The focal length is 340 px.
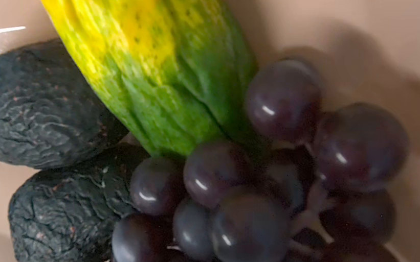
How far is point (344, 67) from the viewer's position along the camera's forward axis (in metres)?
0.092

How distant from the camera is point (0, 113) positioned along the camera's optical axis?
0.388 feet

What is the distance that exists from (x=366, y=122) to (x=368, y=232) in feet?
0.088

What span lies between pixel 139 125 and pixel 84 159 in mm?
41

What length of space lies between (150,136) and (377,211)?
6.1 cm

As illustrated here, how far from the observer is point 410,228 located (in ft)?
0.308

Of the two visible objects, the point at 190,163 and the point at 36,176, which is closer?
the point at 190,163

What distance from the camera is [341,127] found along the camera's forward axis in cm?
7.7

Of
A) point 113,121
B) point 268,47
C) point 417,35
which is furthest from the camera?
point 113,121

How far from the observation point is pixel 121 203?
12.5cm

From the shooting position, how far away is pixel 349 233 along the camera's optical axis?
0.290 feet

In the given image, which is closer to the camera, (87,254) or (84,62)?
(84,62)

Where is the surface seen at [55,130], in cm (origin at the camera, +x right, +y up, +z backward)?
(-5.7, 0.0, -11.9)

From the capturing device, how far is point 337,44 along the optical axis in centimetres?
9.1

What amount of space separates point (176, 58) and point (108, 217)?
0.221 feet

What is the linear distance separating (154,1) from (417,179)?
74mm

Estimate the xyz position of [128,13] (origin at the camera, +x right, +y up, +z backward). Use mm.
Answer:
(-21, 28, -86)

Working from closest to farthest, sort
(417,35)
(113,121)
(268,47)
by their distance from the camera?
(417,35) → (268,47) → (113,121)

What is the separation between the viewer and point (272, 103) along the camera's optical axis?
0.084 m

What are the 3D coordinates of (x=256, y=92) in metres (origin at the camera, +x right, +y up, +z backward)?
(0.010, 0.009, -0.086)

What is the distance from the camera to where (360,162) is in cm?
7.6

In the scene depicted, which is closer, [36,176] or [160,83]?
[160,83]
